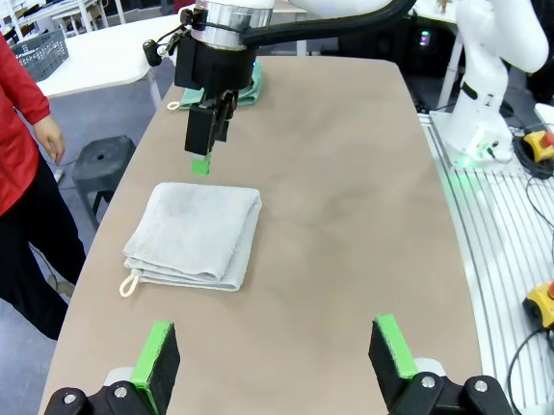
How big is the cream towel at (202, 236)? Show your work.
Real span ~ 19.1 cm
Edges: (134, 231), (253, 240)
Apparent span = sqrt((253 - 134)**2 + (240 - 231)**2) = 119 px
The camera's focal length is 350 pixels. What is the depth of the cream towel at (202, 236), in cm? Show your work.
Distance from the camera = focal length * real span / apparent span = 350 * 19.1 / 119 = 56.2 cm
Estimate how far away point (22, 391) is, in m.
1.180
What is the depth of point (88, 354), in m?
0.424
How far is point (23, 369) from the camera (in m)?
1.245
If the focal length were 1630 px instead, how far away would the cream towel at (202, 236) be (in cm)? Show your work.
Distance from the camera = focal length * real span / apparent span = 1630 * 19.1 / 119 = 261.6 cm
